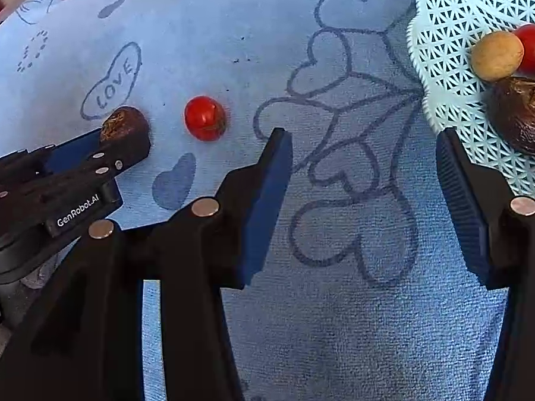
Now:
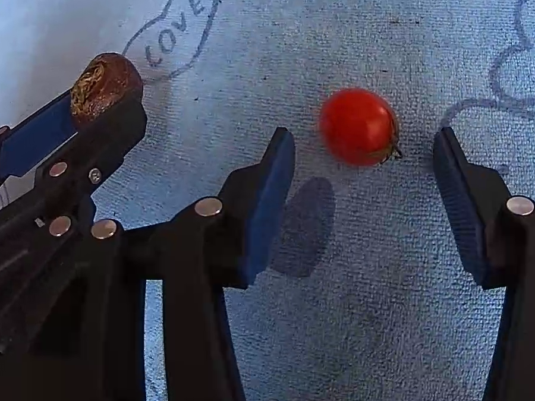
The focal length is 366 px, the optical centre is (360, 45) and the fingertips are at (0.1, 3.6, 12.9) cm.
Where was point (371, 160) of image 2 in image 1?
[209, 135]
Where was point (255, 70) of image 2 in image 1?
[158, 101]
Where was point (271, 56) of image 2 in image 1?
[167, 91]
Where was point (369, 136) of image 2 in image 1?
[203, 120]
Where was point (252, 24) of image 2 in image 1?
[157, 74]
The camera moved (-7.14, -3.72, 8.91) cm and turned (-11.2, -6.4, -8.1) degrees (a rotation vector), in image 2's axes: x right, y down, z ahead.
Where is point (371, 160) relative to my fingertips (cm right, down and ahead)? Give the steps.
Same point in image 1: (209, 135)
Lens distortion: too large to triangulate
Depth by eye ≈ 11.7 cm
Right of the camera = (x - centre x) · depth / focal length = (371 - 360) · 11.7 / 366 = 0.4 cm
Down from the camera = (y - centre y) · depth / focal length = (160 - 45) · 11.7 / 366 = 3.7 cm
From the fingertips = (right, down, depth) - fingertips = (0.4, 3.7, 11.7) - (0.1, 3.6, 12.9) = (0.3, 0.1, -1.2) cm
Between the fingers? yes
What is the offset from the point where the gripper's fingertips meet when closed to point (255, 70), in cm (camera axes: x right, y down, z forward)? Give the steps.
Same point in image 1: (158, 101)
Lens distortion: noticeable, but triangulation still works here
With the camera's turn undone = (158, 101) rotated by (11.2, 6.4, 8.1) degrees = (208, 4)
Parallax in y = 4 - 70 = -66 px
Pixels from centre = 4 - 45 = -41 px
Depth = (focal length · move down - pixels from centre · move ahead) / parallax = (366 · (-3.72) - (-41) · 8.91) / (-66) = (-1361.52 - (-365.31)) / (-66) = -996.21 / (-66) = 15.1 cm
Right of the camera ≈ -4.5 cm
Down from the camera ≈ 1.1 cm
From the fingertips = (right, down, depth) - fingertips = (-4.5, 1.1, 15.1) - (0.1, 3.6, 12.9) = (-4.6, -2.5, 2.2) cm
Between the fingers? no
